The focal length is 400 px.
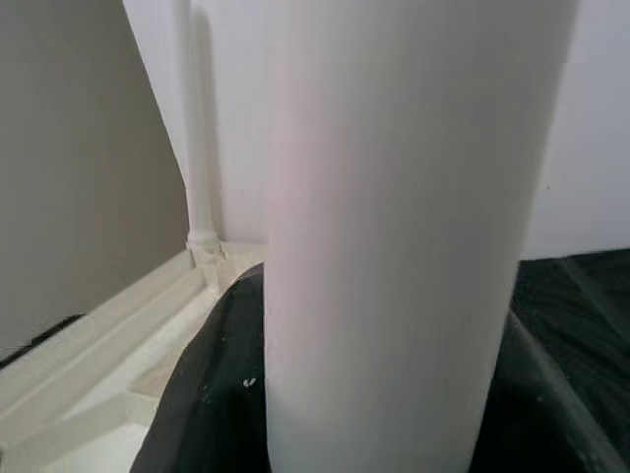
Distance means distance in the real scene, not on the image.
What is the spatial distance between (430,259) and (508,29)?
0.109 ft

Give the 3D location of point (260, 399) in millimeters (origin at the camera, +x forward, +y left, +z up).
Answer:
(59, 8, -25)

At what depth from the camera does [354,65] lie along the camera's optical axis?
0.056 meters

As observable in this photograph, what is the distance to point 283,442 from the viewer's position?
59 mm

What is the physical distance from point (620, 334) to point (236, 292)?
49.0 centimetres

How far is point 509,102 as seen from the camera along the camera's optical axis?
0.182ft

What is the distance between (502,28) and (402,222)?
2.9cm

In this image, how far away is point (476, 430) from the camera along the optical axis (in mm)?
62

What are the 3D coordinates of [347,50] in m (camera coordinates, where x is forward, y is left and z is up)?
(0.056, -0.005, 0.025)

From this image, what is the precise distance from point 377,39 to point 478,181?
0.082ft

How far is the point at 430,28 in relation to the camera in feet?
0.176

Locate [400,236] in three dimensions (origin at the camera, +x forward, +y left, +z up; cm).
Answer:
(6.1, -1.3, -0.1)

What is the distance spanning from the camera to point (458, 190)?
59mm

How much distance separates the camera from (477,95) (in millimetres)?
55

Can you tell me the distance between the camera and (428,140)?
5.7cm

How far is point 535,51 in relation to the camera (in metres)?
0.054
